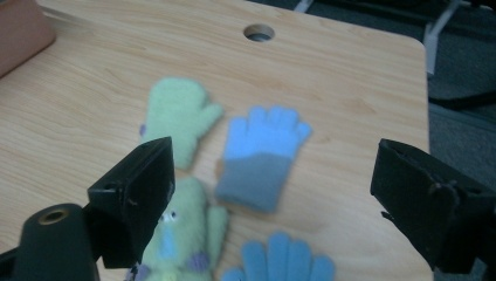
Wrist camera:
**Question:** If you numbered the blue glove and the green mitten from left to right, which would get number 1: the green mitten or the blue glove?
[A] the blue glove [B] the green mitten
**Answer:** B

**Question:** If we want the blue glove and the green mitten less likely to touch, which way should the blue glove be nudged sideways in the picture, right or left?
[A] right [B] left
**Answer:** A

